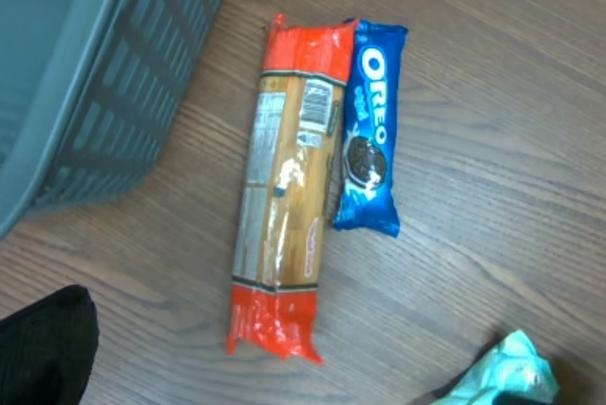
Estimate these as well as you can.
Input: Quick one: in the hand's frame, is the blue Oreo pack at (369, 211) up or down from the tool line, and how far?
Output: The gripper should go 18.0 cm down.
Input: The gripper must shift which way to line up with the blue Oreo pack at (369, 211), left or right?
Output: Right!
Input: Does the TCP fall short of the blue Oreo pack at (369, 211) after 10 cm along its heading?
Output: Yes
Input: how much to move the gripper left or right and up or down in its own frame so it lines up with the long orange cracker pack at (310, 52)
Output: Move 4.0 cm left and 5.6 cm down.
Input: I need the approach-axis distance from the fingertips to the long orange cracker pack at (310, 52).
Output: Close to 35.9 cm.
